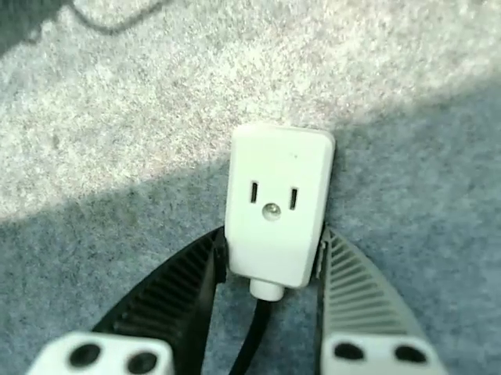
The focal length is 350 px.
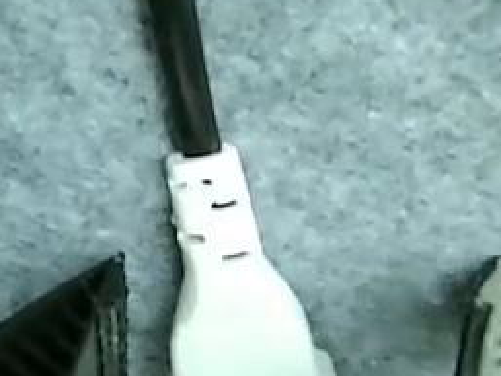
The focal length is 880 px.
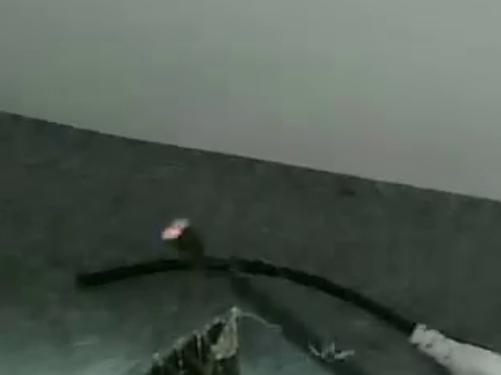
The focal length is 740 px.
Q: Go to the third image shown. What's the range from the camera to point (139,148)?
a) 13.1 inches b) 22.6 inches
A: a
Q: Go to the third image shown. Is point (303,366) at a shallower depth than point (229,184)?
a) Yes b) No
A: a
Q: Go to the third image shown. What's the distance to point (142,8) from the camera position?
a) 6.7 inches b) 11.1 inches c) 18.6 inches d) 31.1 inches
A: b
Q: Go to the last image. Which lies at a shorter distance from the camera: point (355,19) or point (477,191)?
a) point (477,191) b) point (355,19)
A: b
